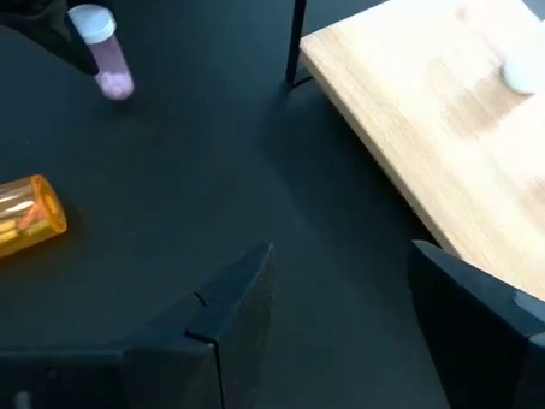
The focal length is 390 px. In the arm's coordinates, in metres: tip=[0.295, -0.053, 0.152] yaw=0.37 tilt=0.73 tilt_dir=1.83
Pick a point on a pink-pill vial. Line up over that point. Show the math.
Pink-pill vial: at (92, 17)
Going straight down, the gripper lands at: (306, 311)
Error right in the picture ~ -0.136 m
Error up in the picture ~ 0.161 m
Picture right, in the arm's axes = (cos(yaw), sin(yaw)) = (cos(0.37), sin(0.37)) = (0.932, 0.362)
Picture up, in the arm's axes = (-sin(yaw), cos(yaw)) = (-0.362, 0.932)
Move = error right * picture right + error up * picture up = -0.136 * (0.932, 0.362) + 0.161 * (-0.362, 0.932) = (-0.185, 0.101) m
Target = tip + move = (0.295, -0.053) + (-0.185, 0.101) = (0.110, 0.048) m
Distance to move = sqrt((-0.185)**2 + 0.101**2) = 0.211 m
Lined up before moving (within 0.02 m)? 0.211 >= 0.02, so no
